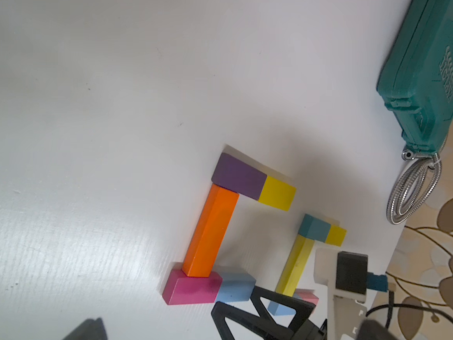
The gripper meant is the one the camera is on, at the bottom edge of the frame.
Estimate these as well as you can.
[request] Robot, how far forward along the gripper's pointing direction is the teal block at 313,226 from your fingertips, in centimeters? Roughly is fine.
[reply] Estimated 25 cm.
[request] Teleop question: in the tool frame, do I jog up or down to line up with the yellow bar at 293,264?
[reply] The gripper should go down.
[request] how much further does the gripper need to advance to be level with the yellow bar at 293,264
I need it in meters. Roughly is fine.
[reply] It's 0.23 m.
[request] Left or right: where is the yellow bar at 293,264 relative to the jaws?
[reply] Right, no doubt.
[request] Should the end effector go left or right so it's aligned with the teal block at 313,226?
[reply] Right!
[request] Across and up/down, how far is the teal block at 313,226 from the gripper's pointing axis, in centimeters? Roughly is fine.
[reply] The gripper should go 12 cm to the right and 13 cm down.
